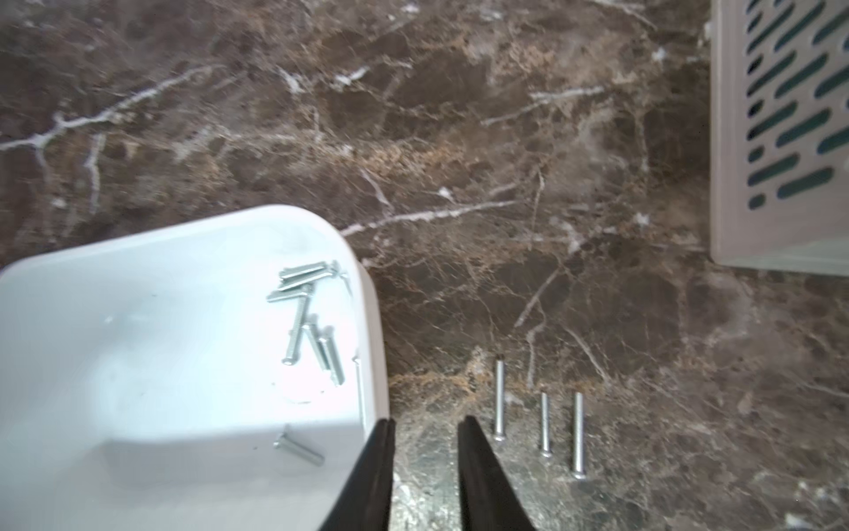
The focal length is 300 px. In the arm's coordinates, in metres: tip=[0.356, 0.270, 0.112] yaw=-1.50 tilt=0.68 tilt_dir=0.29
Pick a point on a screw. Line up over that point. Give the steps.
Screw: at (499, 436)
Going straight down, the gripper lands at: (450, 384)
Gap right in the picture ≈ 0.029 m
Gap up in the picture ≈ -0.027 m
Picture right, in the arm's axes = (cos(yaw), sin(yaw)) = (cos(-1.50), sin(-1.50)) = (0.071, -0.997)
Picture up, in the arm's axes = (-sin(yaw), cos(yaw)) = (0.997, 0.071)
Move = gap right × picture right + gap up × picture up = 0.029 × (0.071, -0.997) + (-0.027) × (0.997, 0.071) = (-0.025, -0.031) m
New position = tip + move = (0.356, 0.270) + (-0.025, -0.031) = (0.331, 0.239) m
Length of the move = √((-0.025)² + (-0.031)²) = 0.040 m
Lined up before moving (within 0.02 m)? 0.040 ≥ 0.02, so no
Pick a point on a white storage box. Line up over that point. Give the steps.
White storage box: at (151, 397)
Going straight down, the gripper lands at: (450, 384)
Gap right in the picture ≈ -0.221 m
Gap up in the picture ≈ -0.015 m
Picture right, in the arm's axes = (cos(yaw), sin(yaw)) = (cos(-1.50), sin(-1.50)) = (0.071, -0.997)
Picture up, in the arm's axes = (-sin(yaw), cos(yaw)) = (0.997, 0.071)
Move = gap right × picture right + gap up × picture up = -0.221 × (0.071, -0.997) + (-0.015) × (0.997, 0.071) = (-0.031, 0.219) m
New position = tip + move = (0.356, 0.270) + (-0.031, 0.219) = (0.325, 0.489) m
Length of the move = √((-0.031)² + 0.219²) = 0.221 m
Lined up before moving (within 0.02 m)? 0.221 ≥ 0.02, so no
